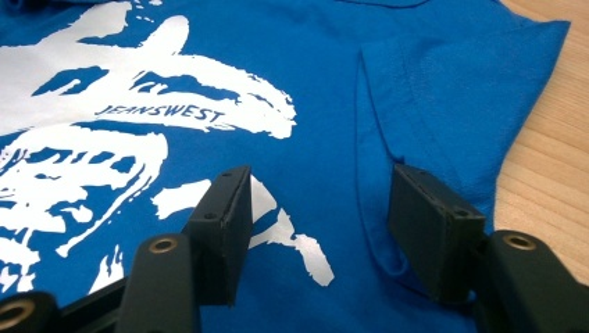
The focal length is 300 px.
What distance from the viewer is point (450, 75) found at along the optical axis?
0.127 m

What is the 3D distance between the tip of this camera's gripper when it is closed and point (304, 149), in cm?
1.6

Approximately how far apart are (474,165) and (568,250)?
4.9 cm

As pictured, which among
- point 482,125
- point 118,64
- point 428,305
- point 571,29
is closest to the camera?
point 428,305

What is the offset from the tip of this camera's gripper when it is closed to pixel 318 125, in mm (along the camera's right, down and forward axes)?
(1, -23, 11)

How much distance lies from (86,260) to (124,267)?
0.048 feet

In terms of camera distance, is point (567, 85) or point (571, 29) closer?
point (567, 85)

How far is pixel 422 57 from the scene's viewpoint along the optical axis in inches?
5.34

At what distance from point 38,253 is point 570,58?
254 mm

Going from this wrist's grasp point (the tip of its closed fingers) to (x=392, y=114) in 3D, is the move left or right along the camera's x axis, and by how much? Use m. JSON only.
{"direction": "right", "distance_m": 0.029}

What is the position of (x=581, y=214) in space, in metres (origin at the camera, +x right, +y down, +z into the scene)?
(0.107, 0.018, 0.112)

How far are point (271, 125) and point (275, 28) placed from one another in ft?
0.227

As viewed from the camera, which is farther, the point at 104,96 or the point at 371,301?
the point at 104,96

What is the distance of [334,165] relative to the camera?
104mm

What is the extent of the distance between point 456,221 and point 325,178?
51 millimetres

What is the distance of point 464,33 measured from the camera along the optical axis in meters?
0.160

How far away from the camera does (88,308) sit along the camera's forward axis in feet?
0.189

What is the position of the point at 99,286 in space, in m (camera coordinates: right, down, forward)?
(-0.059, 0.037, 0.091)

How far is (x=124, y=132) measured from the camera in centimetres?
12.8

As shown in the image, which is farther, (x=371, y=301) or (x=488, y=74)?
(x=488, y=74)

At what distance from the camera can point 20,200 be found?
0.111m

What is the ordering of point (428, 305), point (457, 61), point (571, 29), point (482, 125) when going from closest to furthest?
point (428, 305)
point (482, 125)
point (457, 61)
point (571, 29)

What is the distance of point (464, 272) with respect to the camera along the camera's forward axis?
2.60 inches

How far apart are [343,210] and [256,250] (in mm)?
29

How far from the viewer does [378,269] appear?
0.085m

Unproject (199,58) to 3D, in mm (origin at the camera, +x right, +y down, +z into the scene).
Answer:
(-48, -55, 154)

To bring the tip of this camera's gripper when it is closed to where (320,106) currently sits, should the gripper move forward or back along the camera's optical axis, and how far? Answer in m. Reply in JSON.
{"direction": "forward", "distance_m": 0.023}
